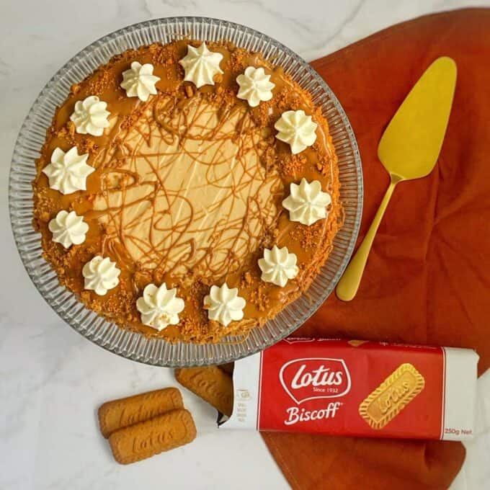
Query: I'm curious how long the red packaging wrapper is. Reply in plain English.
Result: Around 7.1 inches, longest side.
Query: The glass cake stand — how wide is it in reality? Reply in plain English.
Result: Best guess: 9.9 inches.
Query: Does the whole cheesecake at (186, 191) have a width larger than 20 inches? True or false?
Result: False
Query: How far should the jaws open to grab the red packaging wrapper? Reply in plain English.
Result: Around 2.8 inches, I'd say.
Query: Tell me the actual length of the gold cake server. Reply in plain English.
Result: It comes to about 8.0 inches.
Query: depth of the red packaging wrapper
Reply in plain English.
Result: Roughly 26.7 inches from the viewpoint.
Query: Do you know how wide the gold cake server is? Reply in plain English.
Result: That'd be about 1.7 inches.
